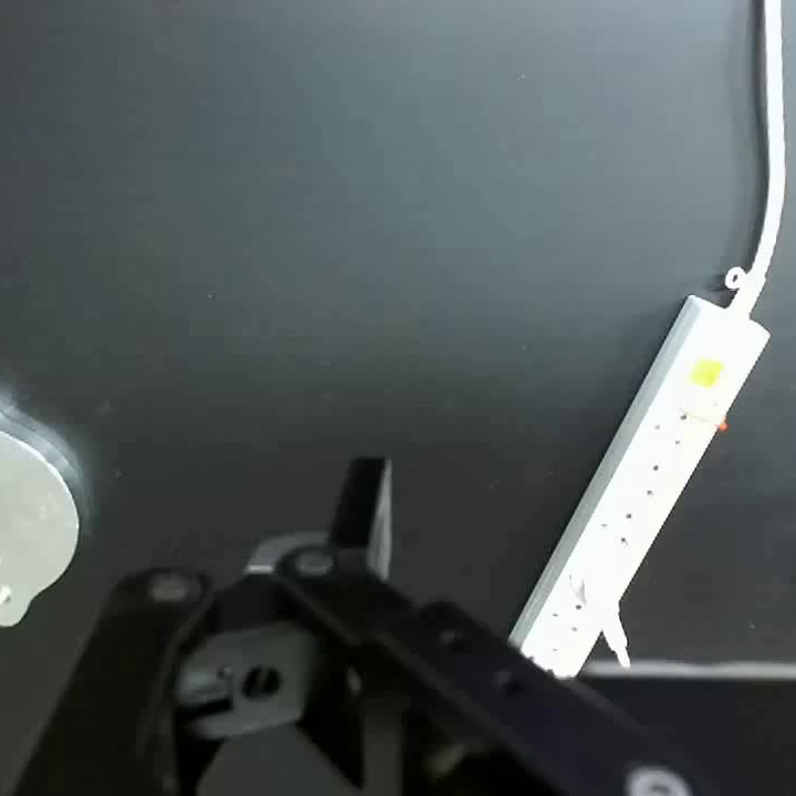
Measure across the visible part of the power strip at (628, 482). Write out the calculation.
Actual size ≈ 5.9 cm
Endpoints: (599, 467), (674, 505)
Size in pixels = √((674 - 599)² + (505 - 467)²) = 84 px
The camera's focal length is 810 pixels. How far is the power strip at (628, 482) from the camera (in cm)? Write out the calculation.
Depth = focal length × actual size / size in pixels = 810 × 5.9 / 84 = 56.9 cm
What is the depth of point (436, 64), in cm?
51.2
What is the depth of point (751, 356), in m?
0.552
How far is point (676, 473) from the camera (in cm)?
57.9
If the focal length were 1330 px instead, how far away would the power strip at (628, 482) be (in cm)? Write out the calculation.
Depth = focal length × actual size / size in pixels = 1330 × 5.9 / 84 = 93.4 cm
